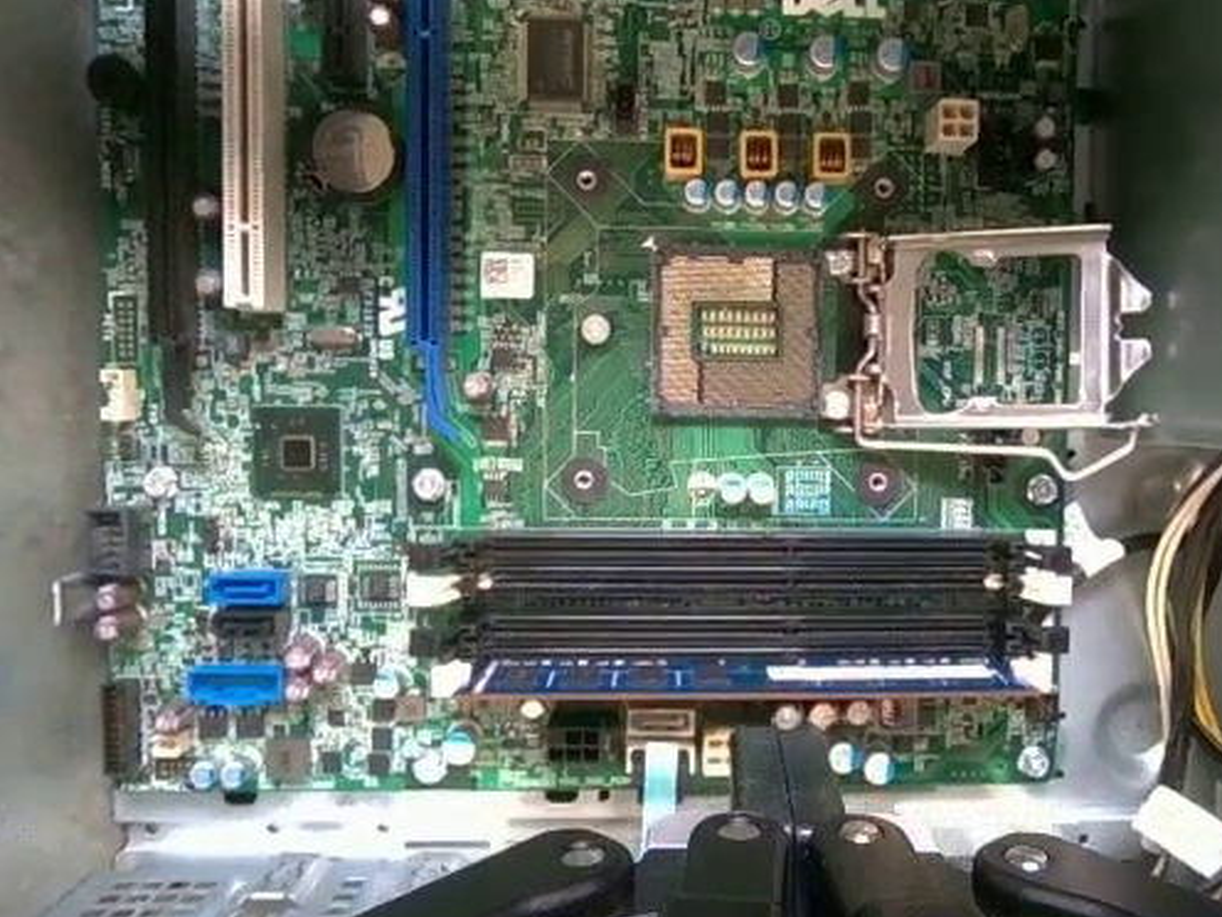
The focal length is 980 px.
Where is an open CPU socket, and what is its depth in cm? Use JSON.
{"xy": [723, 326], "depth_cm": 24.8}
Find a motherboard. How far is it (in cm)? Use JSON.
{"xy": [560, 178], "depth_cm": 24.5}
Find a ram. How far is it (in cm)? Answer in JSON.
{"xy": [732, 671], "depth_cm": 23.5}
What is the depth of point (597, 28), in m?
0.243
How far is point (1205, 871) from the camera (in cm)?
23.1
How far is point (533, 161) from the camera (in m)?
0.244
